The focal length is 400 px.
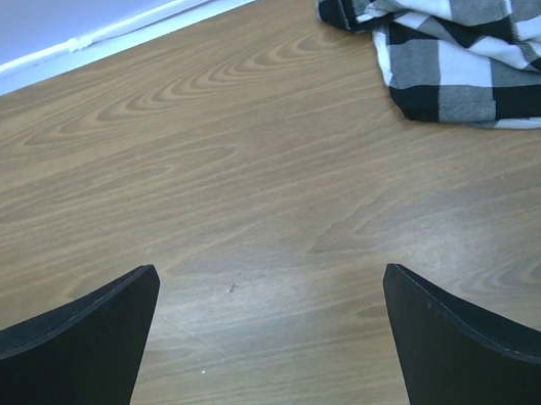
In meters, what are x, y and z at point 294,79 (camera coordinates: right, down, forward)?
(0.022, -0.110, 0.366)

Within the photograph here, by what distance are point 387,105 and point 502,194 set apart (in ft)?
0.38

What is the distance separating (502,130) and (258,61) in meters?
0.22

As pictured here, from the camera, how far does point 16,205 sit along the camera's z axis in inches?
16.90

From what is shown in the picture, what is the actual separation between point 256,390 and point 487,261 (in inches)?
8.28

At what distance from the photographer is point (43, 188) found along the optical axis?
1.388ft

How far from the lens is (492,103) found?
294 millimetres

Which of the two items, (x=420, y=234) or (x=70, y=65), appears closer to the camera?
(x=420, y=234)

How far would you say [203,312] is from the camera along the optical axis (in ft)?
1.15

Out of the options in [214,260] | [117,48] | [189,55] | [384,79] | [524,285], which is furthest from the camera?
[117,48]

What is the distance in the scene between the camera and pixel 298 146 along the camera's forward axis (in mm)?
354

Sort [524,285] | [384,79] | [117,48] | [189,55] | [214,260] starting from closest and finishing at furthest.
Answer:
[524,285], [384,79], [214,260], [189,55], [117,48]

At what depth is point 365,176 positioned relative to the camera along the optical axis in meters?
0.33

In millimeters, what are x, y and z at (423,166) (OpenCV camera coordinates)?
(123, -29, 321)

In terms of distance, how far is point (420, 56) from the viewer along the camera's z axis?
32.0 centimetres

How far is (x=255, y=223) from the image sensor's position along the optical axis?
0.35 metres

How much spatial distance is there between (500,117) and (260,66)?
0.681 feet

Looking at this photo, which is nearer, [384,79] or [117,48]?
[384,79]

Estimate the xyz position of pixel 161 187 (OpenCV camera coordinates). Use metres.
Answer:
(-0.103, -0.014, 0.384)

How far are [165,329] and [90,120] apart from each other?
0.23 metres

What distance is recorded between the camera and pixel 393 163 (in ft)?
1.08

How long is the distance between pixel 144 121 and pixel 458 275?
31.7 cm

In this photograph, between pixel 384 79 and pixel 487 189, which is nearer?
pixel 487 189
